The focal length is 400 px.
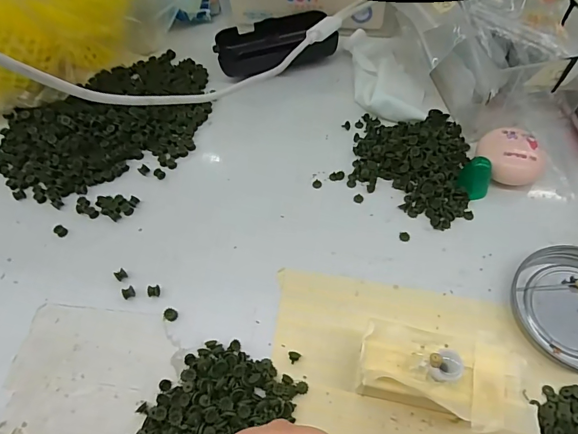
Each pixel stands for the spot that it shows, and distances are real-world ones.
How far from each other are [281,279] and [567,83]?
0.245 metres

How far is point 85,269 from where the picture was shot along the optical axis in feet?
0.926

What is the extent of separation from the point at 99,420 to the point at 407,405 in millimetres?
178

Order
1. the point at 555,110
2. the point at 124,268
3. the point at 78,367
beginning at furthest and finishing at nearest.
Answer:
the point at 555,110
the point at 124,268
the point at 78,367

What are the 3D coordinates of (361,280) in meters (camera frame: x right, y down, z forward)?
(0.049, 0.043, 0.264)

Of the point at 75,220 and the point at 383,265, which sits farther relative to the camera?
the point at 75,220

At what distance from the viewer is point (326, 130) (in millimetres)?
337

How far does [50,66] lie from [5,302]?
8.60 inches

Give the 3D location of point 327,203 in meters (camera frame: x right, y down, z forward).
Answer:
(0.029, -0.010, 0.299)

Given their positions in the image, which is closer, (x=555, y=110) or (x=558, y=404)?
(x=558, y=404)

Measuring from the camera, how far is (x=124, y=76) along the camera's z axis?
0.387m

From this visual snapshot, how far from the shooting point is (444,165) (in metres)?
0.298

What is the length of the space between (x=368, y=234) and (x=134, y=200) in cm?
17.9

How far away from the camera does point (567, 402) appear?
0.211m

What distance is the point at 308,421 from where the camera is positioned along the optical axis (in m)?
0.221

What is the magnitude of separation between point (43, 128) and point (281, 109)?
0.671 feet

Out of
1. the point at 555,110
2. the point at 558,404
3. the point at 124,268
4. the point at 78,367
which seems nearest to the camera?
the point at 558,404

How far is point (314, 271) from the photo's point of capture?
0.272 m

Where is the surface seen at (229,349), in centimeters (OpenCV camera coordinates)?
(-3.6, 8.2, 24.3)

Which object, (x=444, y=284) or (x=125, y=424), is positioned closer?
(x=125, y=424)

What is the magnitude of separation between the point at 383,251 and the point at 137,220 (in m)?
0.186

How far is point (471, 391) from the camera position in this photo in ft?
0.632

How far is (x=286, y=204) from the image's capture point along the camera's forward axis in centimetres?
30.1
